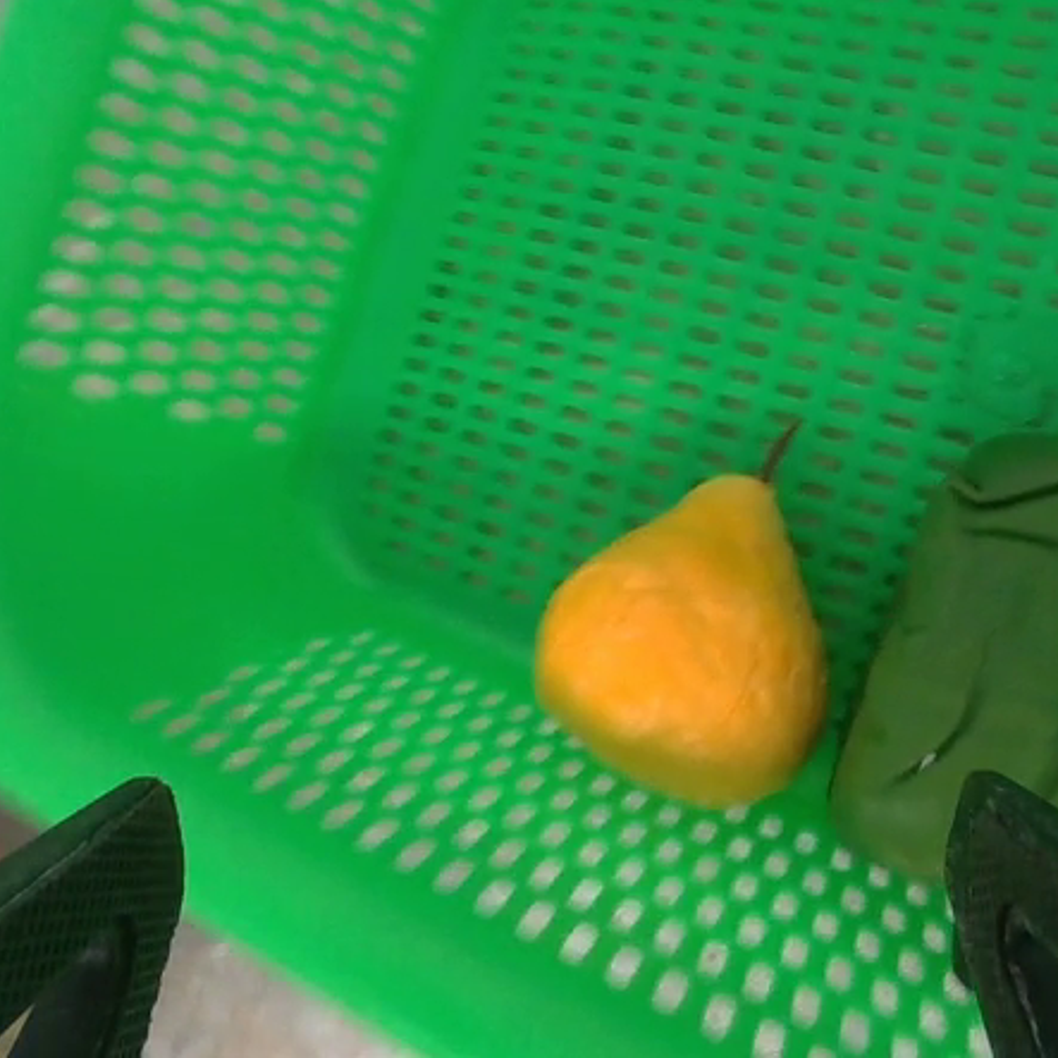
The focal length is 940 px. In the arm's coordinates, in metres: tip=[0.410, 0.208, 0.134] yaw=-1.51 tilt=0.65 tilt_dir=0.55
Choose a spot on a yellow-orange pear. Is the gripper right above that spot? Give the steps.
Yellow-orange pear: at (684, 641)
Going straight down, the gripper lands at: (700, 732)
Gap right in the image ≈ -0.002 m
Gap up in the image ≈ 0.015 m
Image right, in the arm's axes = (cos(yaw), sin(yaw)) = (cos(-1.51), sin(-1.51)) = (0.061, -0.998)
Image up, in the arm's axes = (-sin(yaw), cos(yaw)) = (0.998, 0.061)
Move = gap right × image right + gap up × image up = -0.002 × (0.061, -0.998) + 0.015 × (0.998, 0.061) = (0.015, 0.003) m
New position = tip + move = (0.410, 0.208) + (0.015, 0.003) = (0.425, 0.211) m
Distance to move = √(0.015² + 0.003²) = 0.015 m
Lined up (within 0.02 m)? 0.015 < 0.02, so yes
